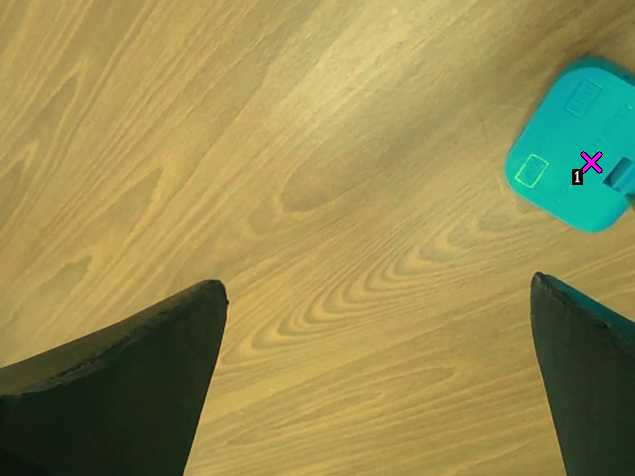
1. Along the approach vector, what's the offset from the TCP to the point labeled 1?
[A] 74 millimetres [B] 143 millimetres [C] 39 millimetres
A
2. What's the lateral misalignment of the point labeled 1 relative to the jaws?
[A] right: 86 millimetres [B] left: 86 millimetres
A
